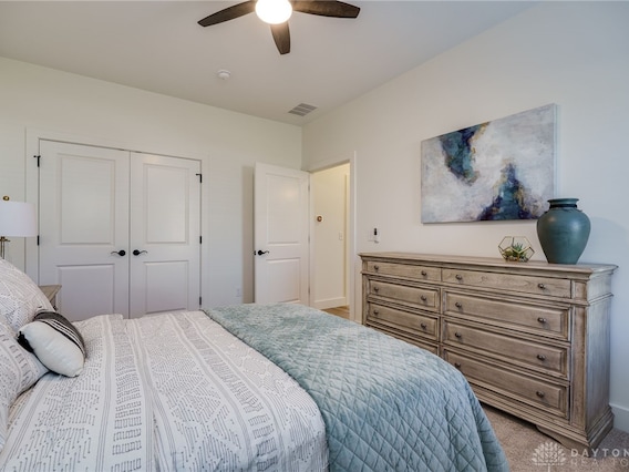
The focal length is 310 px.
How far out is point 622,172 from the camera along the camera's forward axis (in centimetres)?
189

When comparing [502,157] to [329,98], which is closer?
[502,157]

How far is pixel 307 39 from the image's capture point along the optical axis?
250cm

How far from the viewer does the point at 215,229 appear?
3.86 m

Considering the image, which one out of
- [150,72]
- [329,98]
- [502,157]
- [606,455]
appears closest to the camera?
[606,455]

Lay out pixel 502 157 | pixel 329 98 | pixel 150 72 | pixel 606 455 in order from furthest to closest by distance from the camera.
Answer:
pixel 329 98 → pixel 150 72 → pixel 502 157 → pixel 606 455

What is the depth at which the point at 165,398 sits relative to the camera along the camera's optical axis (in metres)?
0.93

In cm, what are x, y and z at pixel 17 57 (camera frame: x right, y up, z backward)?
(-269, 162, -270)

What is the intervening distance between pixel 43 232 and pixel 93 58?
5.54 feet

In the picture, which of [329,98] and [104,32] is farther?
[329,98]

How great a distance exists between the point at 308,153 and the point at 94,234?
9.22 ft

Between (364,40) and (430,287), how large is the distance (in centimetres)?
202

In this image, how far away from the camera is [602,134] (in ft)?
6.42

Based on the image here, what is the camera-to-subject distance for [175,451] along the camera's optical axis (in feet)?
2.46

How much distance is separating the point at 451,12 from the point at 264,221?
8.87ft

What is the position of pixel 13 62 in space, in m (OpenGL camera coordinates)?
(-2.77, 1.59, -2.74)

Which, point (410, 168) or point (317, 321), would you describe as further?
point (410, 168)

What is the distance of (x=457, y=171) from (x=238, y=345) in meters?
2.21

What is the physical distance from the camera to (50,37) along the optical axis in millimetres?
2430

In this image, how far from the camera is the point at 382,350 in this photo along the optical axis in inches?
52.7

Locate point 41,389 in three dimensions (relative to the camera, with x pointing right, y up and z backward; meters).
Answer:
(-0.86, -0.48, -0.94)

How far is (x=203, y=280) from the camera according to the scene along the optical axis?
3.75m

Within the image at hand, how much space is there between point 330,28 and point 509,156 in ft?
5.37
